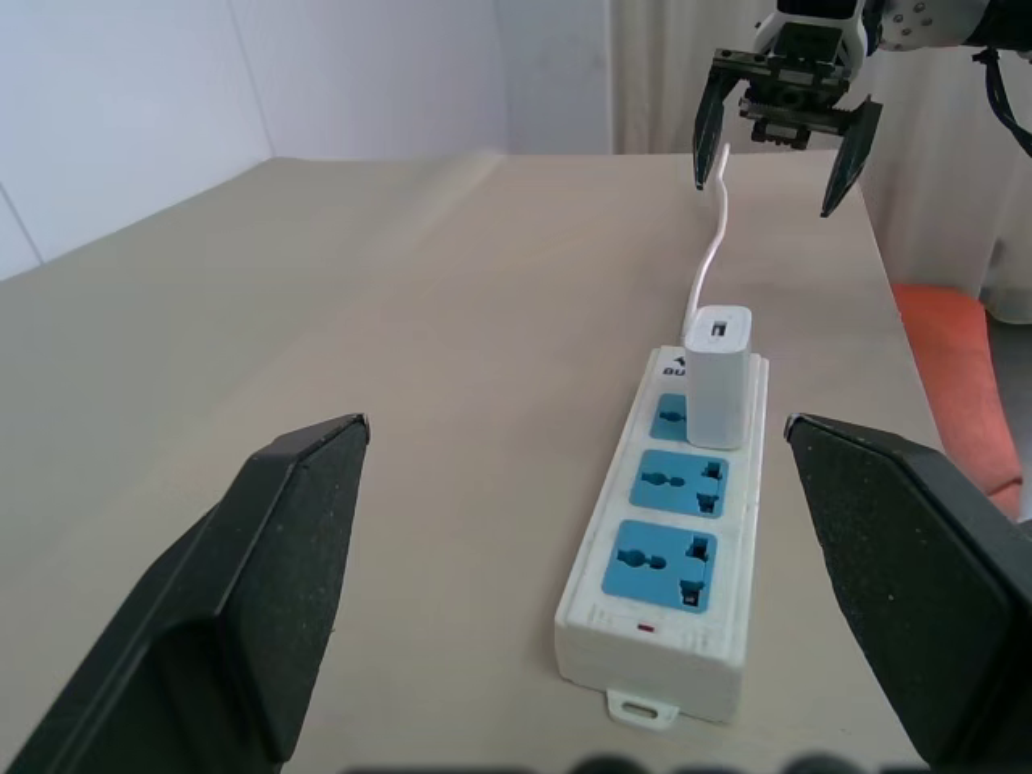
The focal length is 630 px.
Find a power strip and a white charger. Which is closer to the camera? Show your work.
Power strip: pixel (653, 608), depth ≈ 20.0 cm
White charger: pixel (718, 339), depth ≈ 24.1 cm
Depths: 20.0 < 24.1
Answer: power strip
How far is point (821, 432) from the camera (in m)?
0.093
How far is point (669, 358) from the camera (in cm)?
31.0
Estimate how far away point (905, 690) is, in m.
0.073
